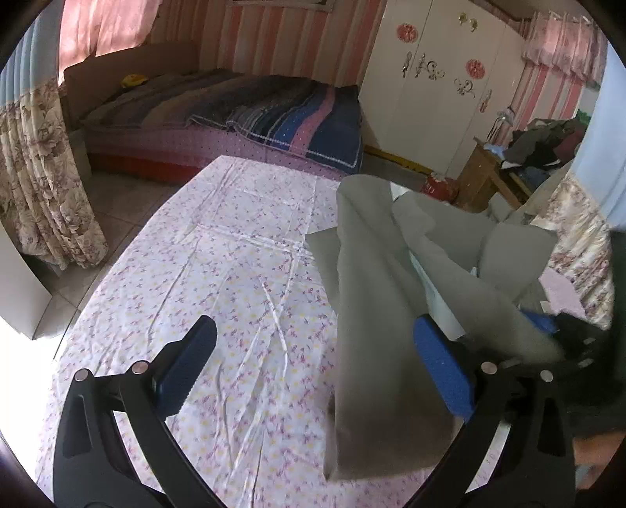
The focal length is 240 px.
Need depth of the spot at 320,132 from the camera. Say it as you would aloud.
one hundred ten centimetres
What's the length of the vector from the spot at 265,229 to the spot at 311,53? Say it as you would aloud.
two hundred ninety-two centimetres
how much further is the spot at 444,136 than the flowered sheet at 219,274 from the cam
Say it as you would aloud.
one hundred eighty-two centimetres
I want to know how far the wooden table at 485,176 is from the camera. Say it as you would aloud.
one hundred forty-two centimetres
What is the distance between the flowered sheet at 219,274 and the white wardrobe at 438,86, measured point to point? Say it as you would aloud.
two hundred fifty-five centimetres
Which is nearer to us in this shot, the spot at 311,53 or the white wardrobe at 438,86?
the white wardrobe at 438,86
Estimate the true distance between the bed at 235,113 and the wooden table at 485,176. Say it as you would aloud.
one hundred seventy-four centimetres
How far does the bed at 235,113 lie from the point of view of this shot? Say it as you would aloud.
one hundred seven centimetres
